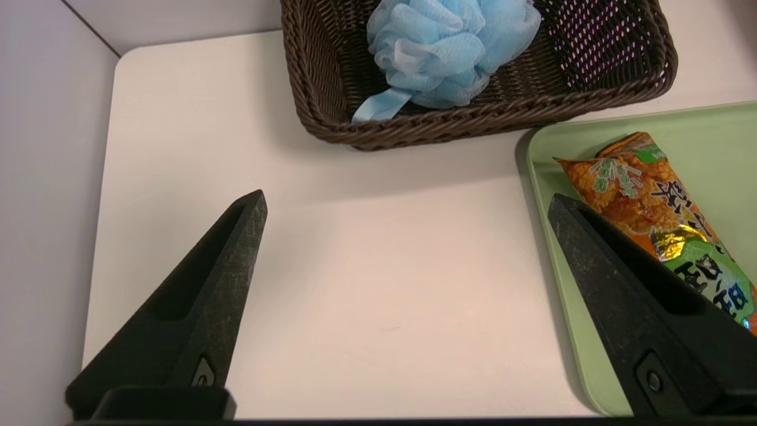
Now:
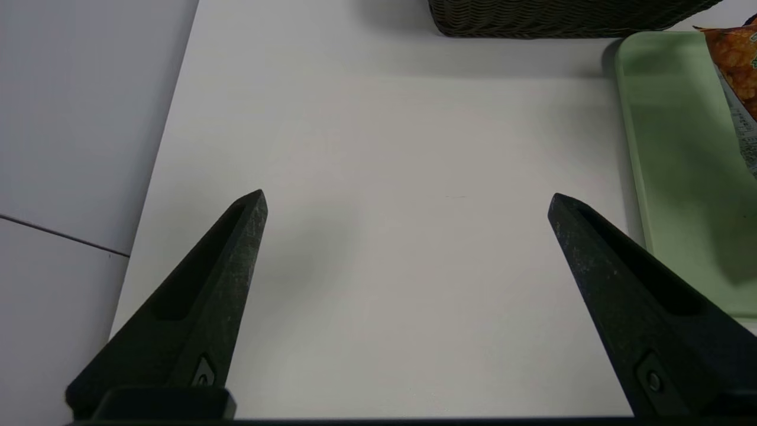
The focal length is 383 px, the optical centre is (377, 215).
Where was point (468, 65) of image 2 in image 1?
[388, 179]
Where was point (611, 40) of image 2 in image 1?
[523, 132]
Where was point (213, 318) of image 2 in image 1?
on the gripper
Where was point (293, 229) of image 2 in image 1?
[237, 386]
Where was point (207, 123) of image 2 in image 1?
[137, 281]
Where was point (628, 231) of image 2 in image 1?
[556, 336]
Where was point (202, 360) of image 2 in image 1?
on the gripper
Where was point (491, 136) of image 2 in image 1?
[418, 255]
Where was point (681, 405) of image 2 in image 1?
on the gripper
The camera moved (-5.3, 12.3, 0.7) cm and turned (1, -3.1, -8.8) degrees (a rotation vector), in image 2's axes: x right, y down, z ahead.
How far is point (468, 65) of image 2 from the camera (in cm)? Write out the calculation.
Match in image 1: (388, 179)
Lens distortion: small
Without the rotation = (388, 179) rotated by (-1, 3.1, 8.8) degrees = (414, 189)
Shift in y = 189 - 65 = 124 px
Pixels from centre = 189 - 215 = -26 px
Depth = (focal length * move down - pixels from centre * move ahead) / shift = (383 * 12.3 - (-26) * 0.7) / 124 = (4710.9 - (-18.2)) / 124 = 4729.1 / 124 = 38.1 cm
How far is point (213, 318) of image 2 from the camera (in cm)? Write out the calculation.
Match in image 1: it moves with the camera, so can't triangulate
Depth by eye ~ 8.1 cm
